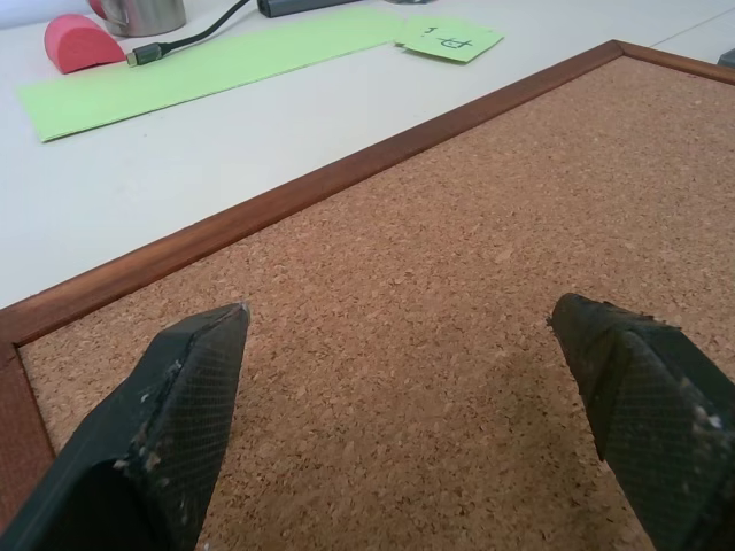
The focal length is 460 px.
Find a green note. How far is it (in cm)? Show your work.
Position in the image: (461, 45)
Edges: (404, 44), (495, 44)
Size in the image = 495 - 404 = 91 px
Physical size ≈ 7.0 cm
Distance = focal length × physical size / size in the image = 460 × 7.0 / 91 = 35.4 cm
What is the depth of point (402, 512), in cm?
10.0
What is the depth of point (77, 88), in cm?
30.8
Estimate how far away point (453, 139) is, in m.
0.219
